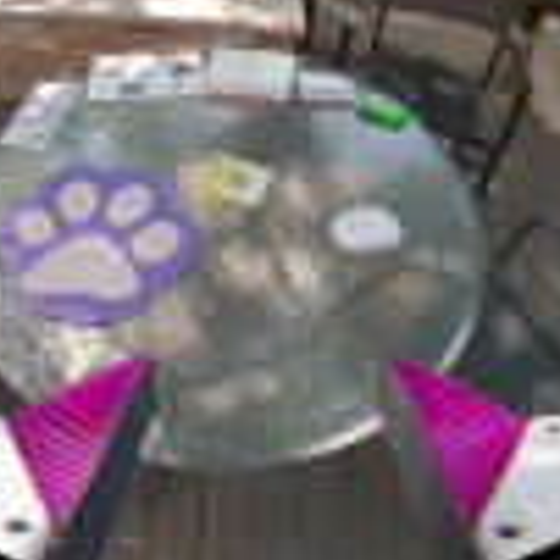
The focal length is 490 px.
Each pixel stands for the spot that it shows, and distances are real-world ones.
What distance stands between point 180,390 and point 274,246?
23.0cm

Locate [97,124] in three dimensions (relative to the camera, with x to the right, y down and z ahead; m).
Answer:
(-0.299, -0.243, 0.721)

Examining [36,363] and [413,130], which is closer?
[36,363]

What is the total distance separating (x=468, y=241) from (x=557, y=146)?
1.952 m

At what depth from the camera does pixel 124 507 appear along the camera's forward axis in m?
1.055

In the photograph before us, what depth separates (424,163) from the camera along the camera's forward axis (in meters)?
0.775

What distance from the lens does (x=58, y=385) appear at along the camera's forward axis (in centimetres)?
48.4

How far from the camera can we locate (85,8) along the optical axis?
1477 millimetres

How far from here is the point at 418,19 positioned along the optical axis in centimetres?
226.3

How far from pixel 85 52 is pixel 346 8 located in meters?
1.395

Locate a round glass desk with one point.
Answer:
(63, 146)

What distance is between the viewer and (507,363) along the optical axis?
964mm

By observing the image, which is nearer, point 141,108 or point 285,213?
point 285,213

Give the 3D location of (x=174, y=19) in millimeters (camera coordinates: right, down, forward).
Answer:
(-379, -913, 1518)

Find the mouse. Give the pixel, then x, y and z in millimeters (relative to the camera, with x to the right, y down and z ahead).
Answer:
(368, 230), at (116, -63, 628)

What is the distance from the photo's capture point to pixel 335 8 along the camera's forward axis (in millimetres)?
2241

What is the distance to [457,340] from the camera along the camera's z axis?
1.919 ft

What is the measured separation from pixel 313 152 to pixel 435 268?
270 millimetres

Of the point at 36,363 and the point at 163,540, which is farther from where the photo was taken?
the point at 163,540
